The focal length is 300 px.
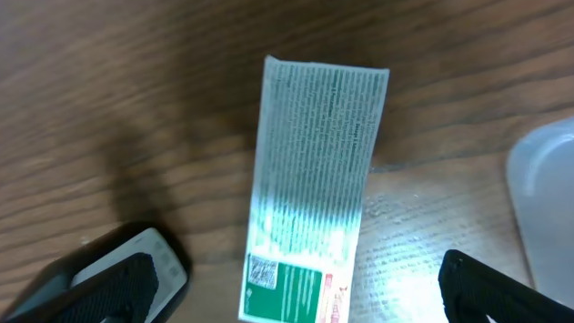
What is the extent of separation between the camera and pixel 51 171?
17.5cm

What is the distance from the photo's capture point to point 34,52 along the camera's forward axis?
0.538 ft

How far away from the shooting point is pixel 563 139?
12.8 cm

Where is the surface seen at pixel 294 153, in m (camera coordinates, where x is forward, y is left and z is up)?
(0.118, -0.003, 0.003)

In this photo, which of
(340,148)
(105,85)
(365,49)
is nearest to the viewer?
(340,148)

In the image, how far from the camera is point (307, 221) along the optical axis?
12.2 centimetres

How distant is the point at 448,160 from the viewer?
0.450 feet

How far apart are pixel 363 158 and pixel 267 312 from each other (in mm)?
83

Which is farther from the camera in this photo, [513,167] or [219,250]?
[219,250]

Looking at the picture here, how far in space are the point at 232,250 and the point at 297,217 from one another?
0.060 meters

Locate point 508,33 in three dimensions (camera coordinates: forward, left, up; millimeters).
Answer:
(125, -95, 55)

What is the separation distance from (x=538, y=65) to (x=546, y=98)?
1.5 cm

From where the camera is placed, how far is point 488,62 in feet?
0.419

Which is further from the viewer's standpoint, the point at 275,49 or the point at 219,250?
the point at 219,250

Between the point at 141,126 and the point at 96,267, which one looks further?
the point at 141,126

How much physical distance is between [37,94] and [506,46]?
24.1 centimetres

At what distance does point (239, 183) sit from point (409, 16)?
0.113m

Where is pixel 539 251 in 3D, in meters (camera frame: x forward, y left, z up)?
(0.137, -0.120, -0.043)

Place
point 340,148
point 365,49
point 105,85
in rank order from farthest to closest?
point 105,85 > point 365,49 > point 340,148

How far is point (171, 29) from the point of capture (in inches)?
5.86

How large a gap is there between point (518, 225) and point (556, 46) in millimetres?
80

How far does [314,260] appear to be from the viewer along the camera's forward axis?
12.4cm

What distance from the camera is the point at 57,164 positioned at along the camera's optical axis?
17.3cm
